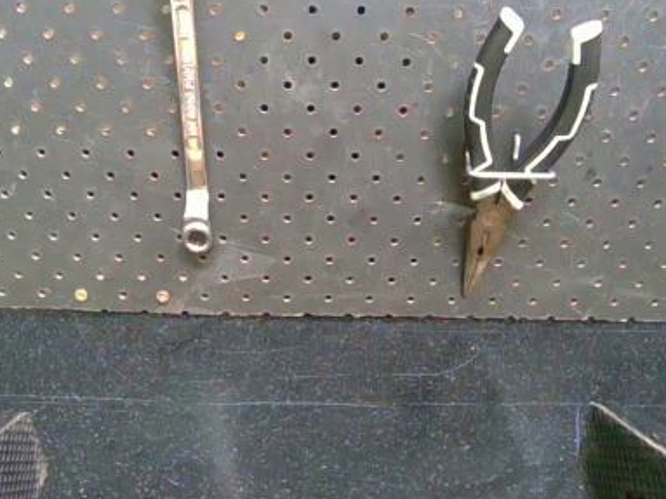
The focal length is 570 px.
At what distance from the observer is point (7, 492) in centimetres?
8.9

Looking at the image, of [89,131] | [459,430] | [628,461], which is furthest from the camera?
[89,131]

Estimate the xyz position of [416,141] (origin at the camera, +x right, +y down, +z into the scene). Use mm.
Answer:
(47, -61, 323)

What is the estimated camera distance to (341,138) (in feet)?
1.05

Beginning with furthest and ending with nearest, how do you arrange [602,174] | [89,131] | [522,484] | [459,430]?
[602,174]
[89,131]
[459,430]
[522,484]

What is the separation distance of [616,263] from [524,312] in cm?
6.2

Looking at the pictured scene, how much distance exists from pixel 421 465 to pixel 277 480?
0.07 m

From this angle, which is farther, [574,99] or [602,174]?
[602,174]

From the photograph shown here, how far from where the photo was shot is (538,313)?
36.8 centimetres

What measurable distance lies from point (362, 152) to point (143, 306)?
0.17 meters

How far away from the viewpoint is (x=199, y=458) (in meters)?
0.27

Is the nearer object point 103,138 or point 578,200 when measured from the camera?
point 103,138

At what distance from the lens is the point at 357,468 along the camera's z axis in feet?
0.89

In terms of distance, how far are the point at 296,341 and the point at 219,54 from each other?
17.1cm

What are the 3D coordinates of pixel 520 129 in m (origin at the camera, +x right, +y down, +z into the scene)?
(0.105, -0.068, 0.323)

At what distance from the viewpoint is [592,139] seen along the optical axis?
0.33 m

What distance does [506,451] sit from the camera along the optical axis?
0.925ft

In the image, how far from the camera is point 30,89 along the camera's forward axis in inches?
11.90

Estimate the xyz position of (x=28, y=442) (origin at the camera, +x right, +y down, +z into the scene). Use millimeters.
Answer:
(-53, 34, 95)

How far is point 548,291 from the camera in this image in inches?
14.27

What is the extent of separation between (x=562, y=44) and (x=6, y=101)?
30.9 centimetres

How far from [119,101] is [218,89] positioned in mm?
57

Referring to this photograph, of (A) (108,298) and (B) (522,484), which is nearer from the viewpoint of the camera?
(B) (522,484)
